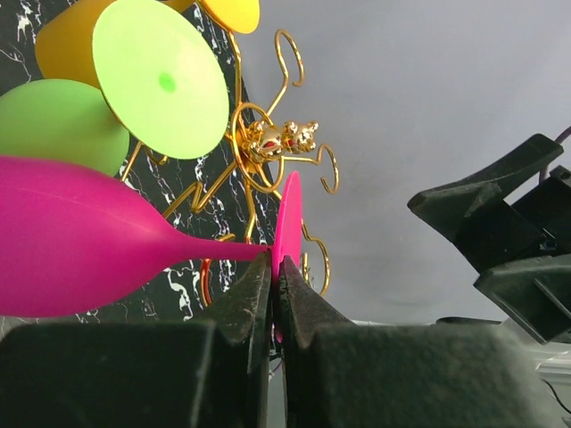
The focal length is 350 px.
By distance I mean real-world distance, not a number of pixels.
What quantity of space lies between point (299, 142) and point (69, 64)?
167 millimetres

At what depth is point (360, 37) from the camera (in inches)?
27.65

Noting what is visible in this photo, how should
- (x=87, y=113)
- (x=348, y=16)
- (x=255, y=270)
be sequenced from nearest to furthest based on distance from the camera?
1. (x=255, y=270)
2. (x=87, y=113)
3. (x=348, y=16)

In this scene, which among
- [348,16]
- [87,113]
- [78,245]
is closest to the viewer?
[78,245]

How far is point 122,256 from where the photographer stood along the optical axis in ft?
0.48

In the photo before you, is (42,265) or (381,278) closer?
(42,265)

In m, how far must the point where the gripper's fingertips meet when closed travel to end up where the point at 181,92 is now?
0.10

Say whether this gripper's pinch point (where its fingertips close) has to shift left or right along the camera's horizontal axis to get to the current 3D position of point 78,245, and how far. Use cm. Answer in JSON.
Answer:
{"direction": "left", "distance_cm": 8.0}

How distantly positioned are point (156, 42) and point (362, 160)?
25.57 inches

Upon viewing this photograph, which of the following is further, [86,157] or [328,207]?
[328,207]

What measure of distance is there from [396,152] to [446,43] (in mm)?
217

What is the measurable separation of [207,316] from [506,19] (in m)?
0.74

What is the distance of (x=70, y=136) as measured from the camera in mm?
176

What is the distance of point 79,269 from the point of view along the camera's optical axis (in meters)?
0.14

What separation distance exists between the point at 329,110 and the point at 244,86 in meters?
0.22

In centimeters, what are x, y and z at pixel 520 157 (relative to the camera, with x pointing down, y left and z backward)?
(-4.4, -17.8, -25.5)

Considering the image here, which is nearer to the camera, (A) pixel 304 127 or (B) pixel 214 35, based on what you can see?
(A) pixel 304 127

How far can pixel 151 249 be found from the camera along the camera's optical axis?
154 mm

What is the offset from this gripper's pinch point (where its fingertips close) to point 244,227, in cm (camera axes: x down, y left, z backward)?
(0.4, 7.0, -56.6)

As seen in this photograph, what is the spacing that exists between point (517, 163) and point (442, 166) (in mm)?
472

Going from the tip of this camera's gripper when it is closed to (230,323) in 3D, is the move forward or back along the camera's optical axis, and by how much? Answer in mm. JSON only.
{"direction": "back", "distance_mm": 73}

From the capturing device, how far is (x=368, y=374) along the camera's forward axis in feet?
0.10

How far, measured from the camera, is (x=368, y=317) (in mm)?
868

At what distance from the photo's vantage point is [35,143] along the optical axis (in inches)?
6.85

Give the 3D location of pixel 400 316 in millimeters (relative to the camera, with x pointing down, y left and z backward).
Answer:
(242, -290, -836)

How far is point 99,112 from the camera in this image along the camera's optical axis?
18.1 centimetres

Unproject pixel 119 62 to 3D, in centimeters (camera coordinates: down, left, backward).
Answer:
(-6.4, 6.6, -14.3)
